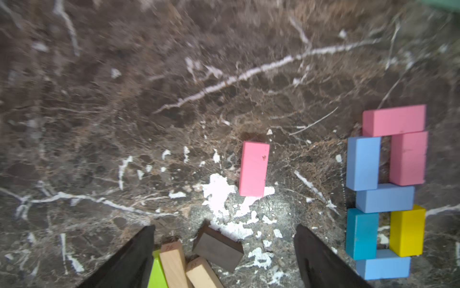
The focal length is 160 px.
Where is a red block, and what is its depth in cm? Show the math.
Pixel: (408, 153)
Opposite edges: (406, 185), (409, 133)
Size in pixels = sqrt((409 - 406)^2 + (185 - 133)^2) = 52 px
Real size: about 6.0 cm
Distance from the camera = focal length * real size / size in pixels = 160 * 6.0 / 52 = 18.5 cm
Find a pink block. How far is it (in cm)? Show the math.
Pixel: (254, 159)
Opposite edges: (251, 196), (256, 142)
Size in pixels = sqrt((256 - 251)^2 + (196 - 142)^2) = 54 px
Real size: about 6.0 cm
Distance from the camera = focal length * real size / size in pixels = 160 * 6.0 / 54 = 17.8 cm
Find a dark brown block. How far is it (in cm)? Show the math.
Pixel: (222, 251)
Opposite edges: (197, 238), (240, 260)
Size in pixels = sqrt((240 - 197)^2 + (260 - 238)^2) = 48 px
Real size: about 6.0 cm
Distance from the camera = focal length * real size / size in pixels = 160 * 6.0 / 48 = 20.0 cm
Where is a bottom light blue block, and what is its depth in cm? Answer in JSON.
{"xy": [388, 266], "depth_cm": 21.1}
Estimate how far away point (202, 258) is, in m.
0.210
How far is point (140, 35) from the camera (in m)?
0.179
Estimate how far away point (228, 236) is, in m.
0.214
